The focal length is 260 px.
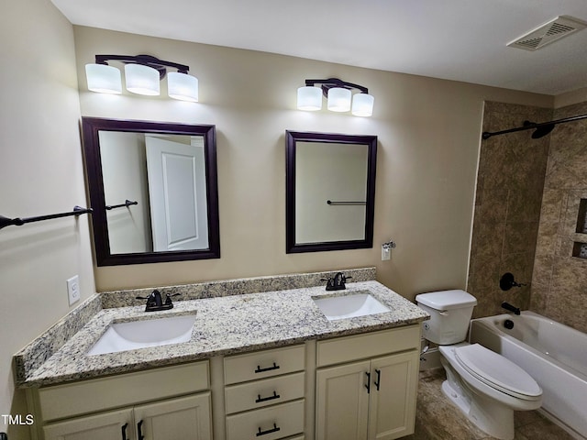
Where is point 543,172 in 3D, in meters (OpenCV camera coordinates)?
(2.17, -0.41, 2.24)

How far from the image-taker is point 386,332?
1329mm

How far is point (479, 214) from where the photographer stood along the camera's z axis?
2090 millimetres

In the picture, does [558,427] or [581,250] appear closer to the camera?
[558,427]

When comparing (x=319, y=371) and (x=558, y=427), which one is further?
(x=558, y=427)

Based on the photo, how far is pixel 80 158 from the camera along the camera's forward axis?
1.31m

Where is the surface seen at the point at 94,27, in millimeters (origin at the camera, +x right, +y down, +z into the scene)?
(-984, -952, 1276)

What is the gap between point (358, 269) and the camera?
1.84 meters

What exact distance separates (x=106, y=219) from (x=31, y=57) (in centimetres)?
74

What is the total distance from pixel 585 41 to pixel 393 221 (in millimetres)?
1374

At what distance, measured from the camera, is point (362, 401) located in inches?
52.7

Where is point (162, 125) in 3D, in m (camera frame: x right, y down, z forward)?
(-0.71, -0.51, 1.40)

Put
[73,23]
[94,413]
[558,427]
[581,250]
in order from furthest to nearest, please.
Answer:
[581,250] > [558,427] > [73,23] > [94,413]

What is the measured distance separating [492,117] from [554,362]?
178 centimetres

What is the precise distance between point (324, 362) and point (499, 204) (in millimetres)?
1969

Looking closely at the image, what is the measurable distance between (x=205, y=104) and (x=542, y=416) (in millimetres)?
2983

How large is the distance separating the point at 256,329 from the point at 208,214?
0.71m

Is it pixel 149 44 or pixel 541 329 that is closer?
pixel 149 44

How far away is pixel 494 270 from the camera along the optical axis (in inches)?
87.1

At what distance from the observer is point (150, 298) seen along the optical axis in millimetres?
1408

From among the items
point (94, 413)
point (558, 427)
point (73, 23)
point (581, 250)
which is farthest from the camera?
point (581, 250)

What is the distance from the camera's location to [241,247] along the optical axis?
5.31 ft

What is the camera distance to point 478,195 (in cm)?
207
